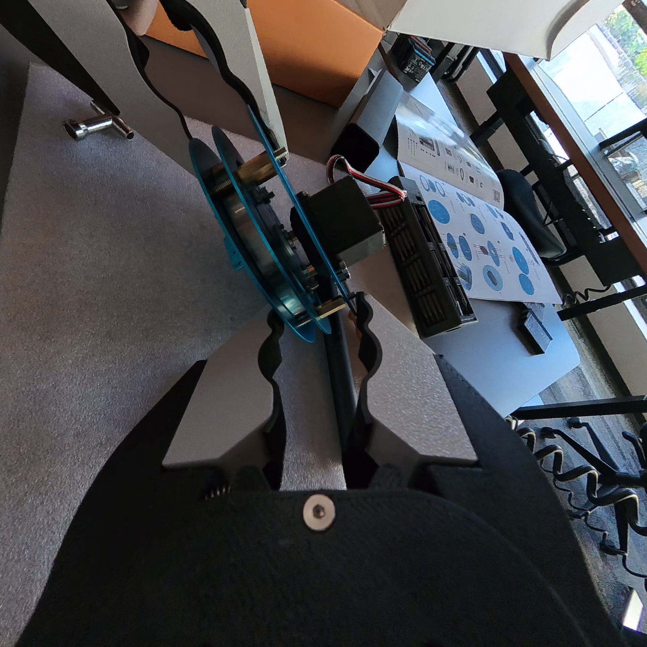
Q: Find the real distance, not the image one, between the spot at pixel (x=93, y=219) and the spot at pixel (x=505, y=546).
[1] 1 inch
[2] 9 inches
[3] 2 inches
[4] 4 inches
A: 2
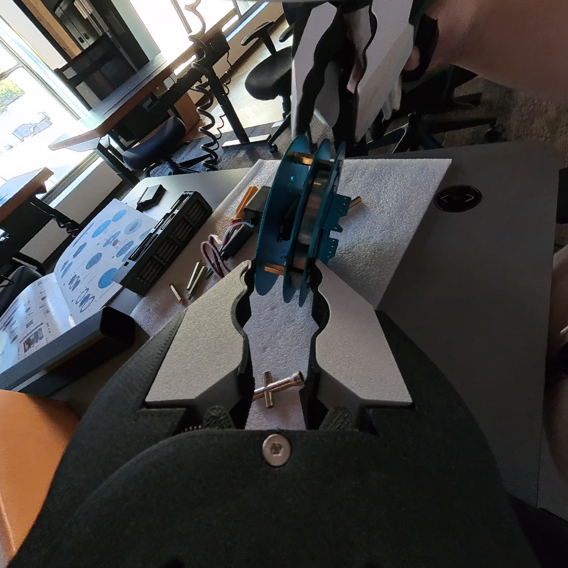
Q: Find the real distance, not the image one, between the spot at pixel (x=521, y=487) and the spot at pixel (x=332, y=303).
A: 5 inches
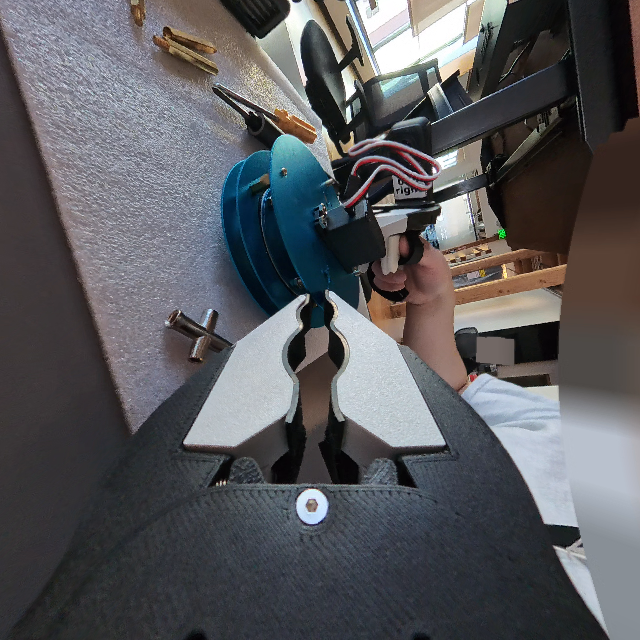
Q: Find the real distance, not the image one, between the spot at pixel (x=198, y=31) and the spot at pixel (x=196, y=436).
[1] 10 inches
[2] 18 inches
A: 1
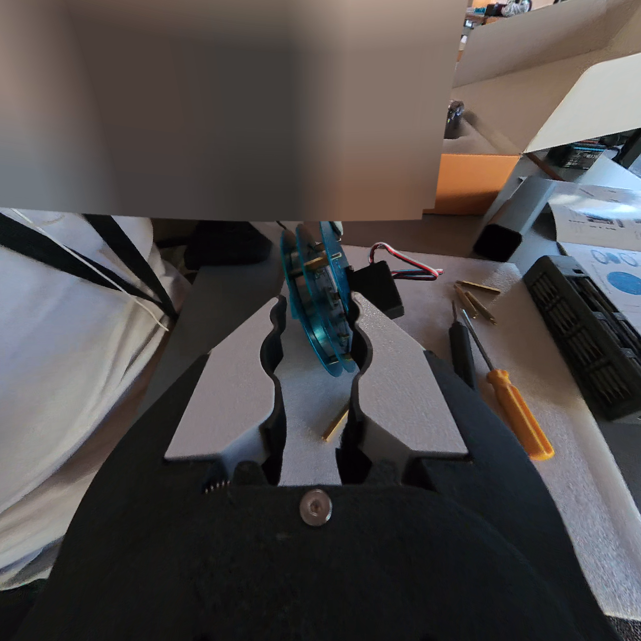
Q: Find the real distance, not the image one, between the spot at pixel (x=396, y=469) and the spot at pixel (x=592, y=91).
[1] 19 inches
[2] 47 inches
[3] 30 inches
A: 1
